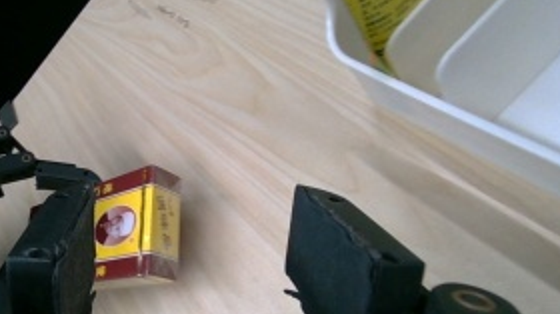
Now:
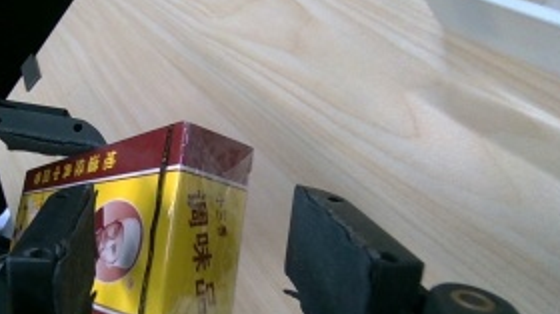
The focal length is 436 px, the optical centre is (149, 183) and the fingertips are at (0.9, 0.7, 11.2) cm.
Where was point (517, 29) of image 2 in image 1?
[423, 113]
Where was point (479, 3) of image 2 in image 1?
[395, 91]
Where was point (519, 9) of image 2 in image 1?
[423, 100]
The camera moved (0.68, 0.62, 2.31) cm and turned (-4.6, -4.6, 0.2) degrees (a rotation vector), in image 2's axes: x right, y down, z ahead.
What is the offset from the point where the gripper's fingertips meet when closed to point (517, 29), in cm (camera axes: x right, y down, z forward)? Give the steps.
In image 1: (423, 113)
Lens distortion: small
Without the rotation = (423, 113) rotated by (4.6, 4.6, -0.2) degrees = (480, 70)
Shift in y = 70 - 29 = 41 px
Pixels from centre = 70 - 183 = -113 px
Depth = (focal length * move down - pixels from centre * move ahead) / shift = (436 * 0.62 - (-113) * 2.31) / 41 = (270.32 - (-261.03)) / 41 = 531.35 / 41 = 13.0 cm
Right of the camera ~ 11.1 cm
Down from the camera ~ -4.7 cm
Offset = (right, down, depth) - fingertips = (11.1, -4.7, 13.0) - (0.9, 0.7, 11.2) = (10.2, -5.4, 1.8) cm
Between the fingers? no
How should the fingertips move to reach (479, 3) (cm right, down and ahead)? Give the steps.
In image 1: (395, 91)
Lens distortion: small
Without the rotation = (395, 91) rotated by (4.6, 4.6, -0.2) degrees = (449, 47)
Shift in y = 47 - 3 = 44 px
Pixels from centre = 47 - 183 = -136 px
Depth = (focal length * move down - pixels from centre * move ahead) / shift = (436 * 0.62 - (-136) * 2.31) / 44 = (270.32 - (-314.16)) / 44 = 584.48 / 44 = 13.3 cm
Right of the camera ~ 10.2 cm
Down from the camera ~ -5.6 cm
Offset = (right, down, depth) - fingertips = (10.2, -5.6, 13.3) - (0.9, 0.7, 11.2) = (9.3, -6.3, 2.1) cm
Between the fingers? no
